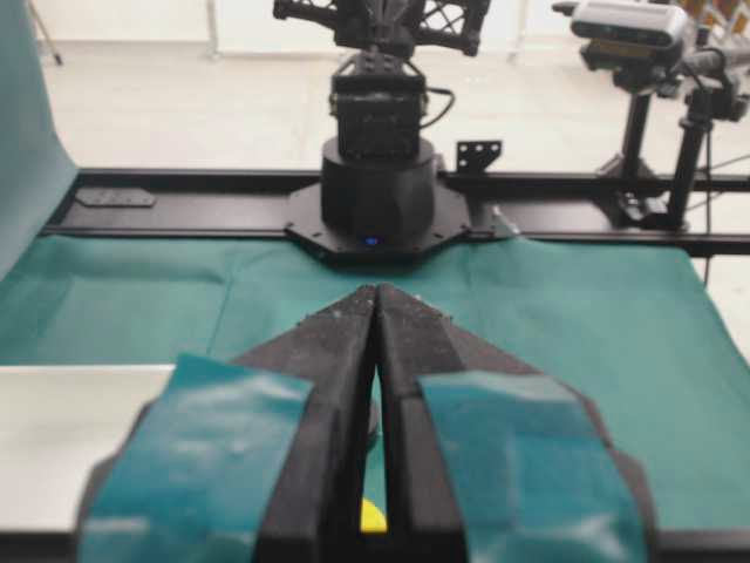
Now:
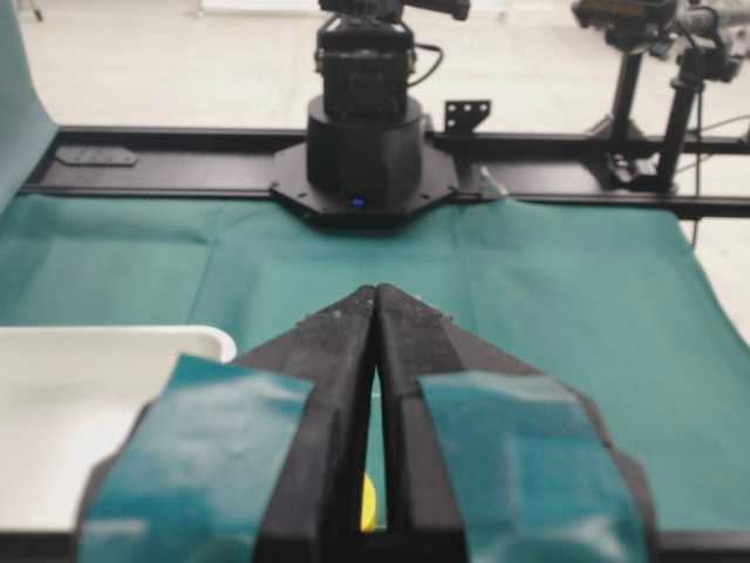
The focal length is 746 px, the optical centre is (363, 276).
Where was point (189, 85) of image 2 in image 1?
[204, 127]
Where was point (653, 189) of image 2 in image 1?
[663, 227]
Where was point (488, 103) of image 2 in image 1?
[499, 144]
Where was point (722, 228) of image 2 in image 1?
[734, 265]
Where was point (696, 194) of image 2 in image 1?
[707, 231]
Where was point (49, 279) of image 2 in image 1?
[69, 318]
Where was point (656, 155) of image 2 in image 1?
[667, 193]
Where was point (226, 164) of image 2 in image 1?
[242, 205]
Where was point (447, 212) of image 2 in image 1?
[459, 251]
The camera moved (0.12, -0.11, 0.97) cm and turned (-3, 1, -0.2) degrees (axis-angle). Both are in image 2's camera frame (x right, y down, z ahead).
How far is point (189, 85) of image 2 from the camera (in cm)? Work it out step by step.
Same point in image 1: (204, 127)
Lens distortion: small
With the camera's turn undone = (204, 127) rotated by (3, -1, 0.2) degrees = (189, 85)
Disparity in x = 189 - 189 = 0 px, too small to triangulate
Estimated depth: about 326.0 cm
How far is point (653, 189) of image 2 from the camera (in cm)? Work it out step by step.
Same point in image 1: (663, 227)
Lens distortion: small
With the camera's turn undone = (663, 227) rotated by (3, -1, 0.2) degrees = (650, 189)
Disparity in x = 650 - 653 = -3 px, too small to triangulate
Estimated depth: about 85.0 cm
